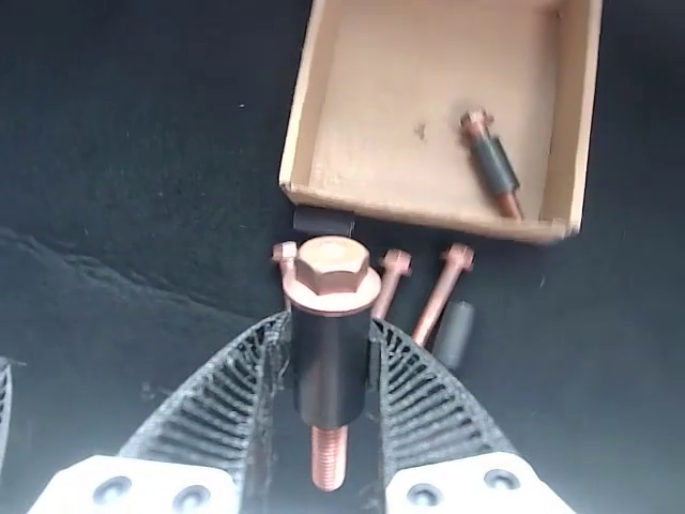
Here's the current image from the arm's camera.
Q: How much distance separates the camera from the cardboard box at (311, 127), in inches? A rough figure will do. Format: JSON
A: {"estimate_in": 11}
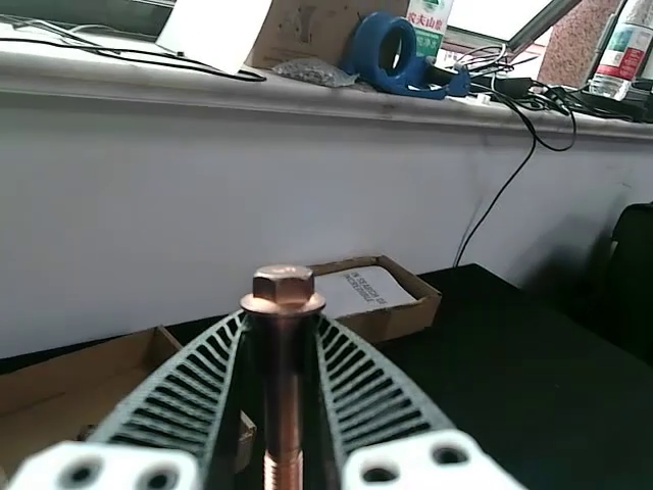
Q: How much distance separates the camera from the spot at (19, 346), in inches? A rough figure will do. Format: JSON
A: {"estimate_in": 16}
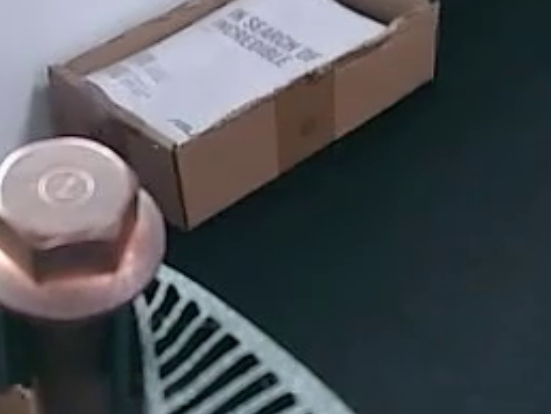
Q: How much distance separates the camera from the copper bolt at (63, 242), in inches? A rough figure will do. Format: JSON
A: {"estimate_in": 4}
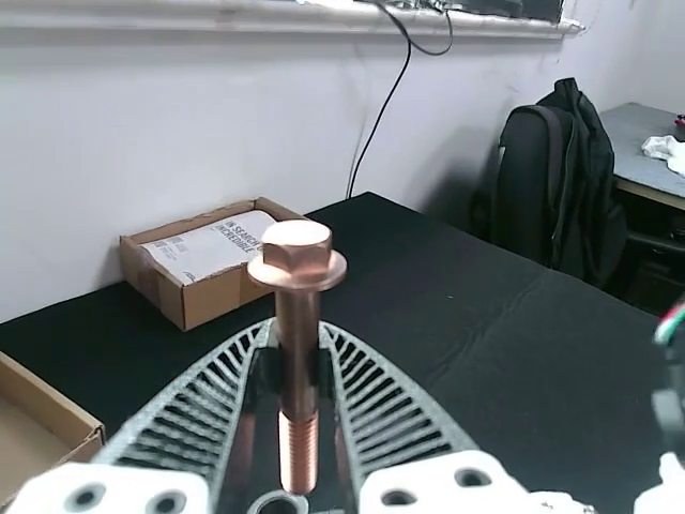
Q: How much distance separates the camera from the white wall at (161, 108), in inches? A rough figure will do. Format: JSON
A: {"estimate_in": 17}
